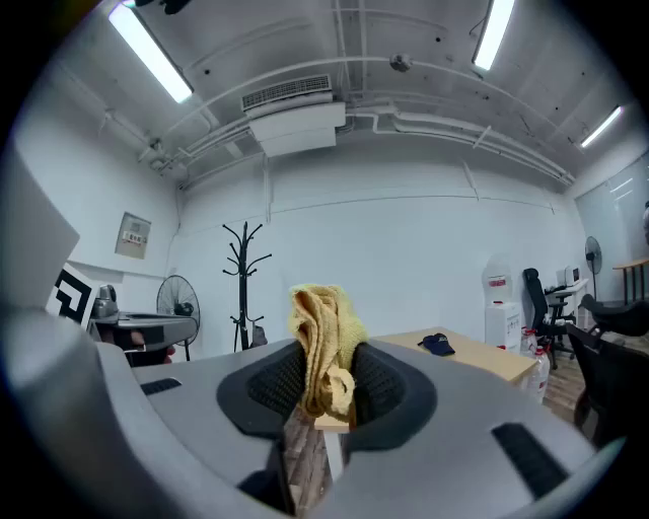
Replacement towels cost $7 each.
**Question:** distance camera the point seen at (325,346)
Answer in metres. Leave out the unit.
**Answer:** 0.09

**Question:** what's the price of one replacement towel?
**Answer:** $7

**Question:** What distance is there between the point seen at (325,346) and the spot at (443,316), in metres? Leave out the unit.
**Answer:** 1.87

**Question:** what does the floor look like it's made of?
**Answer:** Wood or wood-look planks

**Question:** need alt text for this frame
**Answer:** A wrist-camera view of a gripper in a white-walled office, with a yellow cloth in front of it and a coat rack behind.

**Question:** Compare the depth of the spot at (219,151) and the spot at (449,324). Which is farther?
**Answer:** spot at (219,151)

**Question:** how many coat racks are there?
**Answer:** There is one coat rack.

